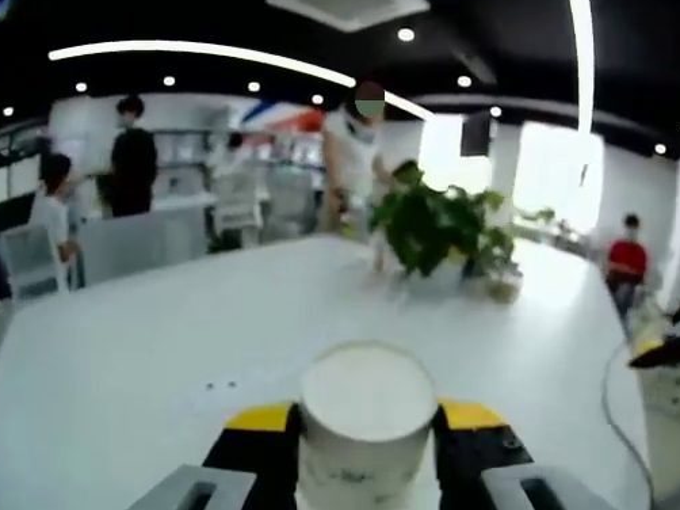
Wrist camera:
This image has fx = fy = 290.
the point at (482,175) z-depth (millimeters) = 4784
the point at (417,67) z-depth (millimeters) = 3689
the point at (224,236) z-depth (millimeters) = 2710
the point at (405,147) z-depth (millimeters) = 5667
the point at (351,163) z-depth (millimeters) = 1460
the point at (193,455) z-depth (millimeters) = 232
